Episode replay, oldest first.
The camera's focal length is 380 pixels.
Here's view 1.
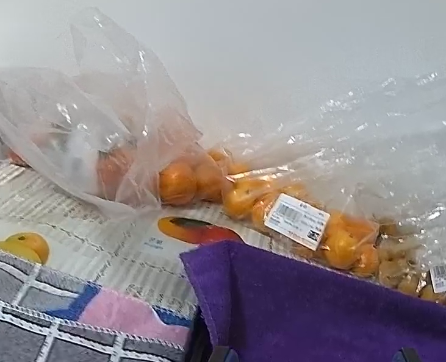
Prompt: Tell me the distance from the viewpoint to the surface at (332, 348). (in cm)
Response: 23 centimeters.

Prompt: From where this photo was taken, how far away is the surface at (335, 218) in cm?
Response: 35 centimeters.

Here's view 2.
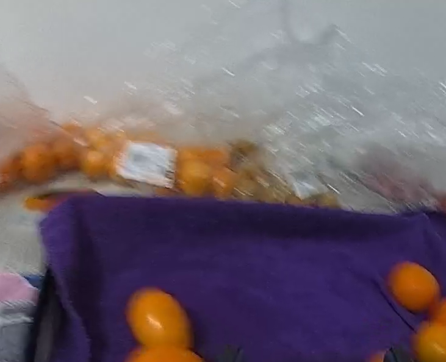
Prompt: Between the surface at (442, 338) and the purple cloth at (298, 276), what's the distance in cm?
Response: 12 centimeters.

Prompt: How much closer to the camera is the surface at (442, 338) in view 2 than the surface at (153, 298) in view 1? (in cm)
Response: 5 centimeters.

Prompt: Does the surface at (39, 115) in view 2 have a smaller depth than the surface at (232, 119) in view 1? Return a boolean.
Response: True

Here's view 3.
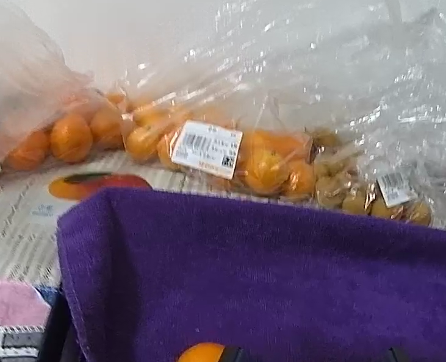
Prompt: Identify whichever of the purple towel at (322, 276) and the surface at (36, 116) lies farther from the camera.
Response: The surface at (36, 116).

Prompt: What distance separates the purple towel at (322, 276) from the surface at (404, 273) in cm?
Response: 6 centimeters.

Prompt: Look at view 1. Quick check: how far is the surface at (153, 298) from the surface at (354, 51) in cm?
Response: 32 centimeters.

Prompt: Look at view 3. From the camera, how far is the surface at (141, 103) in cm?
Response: 33 centimeters.

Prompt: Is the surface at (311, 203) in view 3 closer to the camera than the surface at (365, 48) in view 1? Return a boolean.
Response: True

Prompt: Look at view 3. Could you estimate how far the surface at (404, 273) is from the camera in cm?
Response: 23 centimeters.

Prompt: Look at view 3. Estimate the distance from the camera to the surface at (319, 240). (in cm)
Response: 23 centimeters.

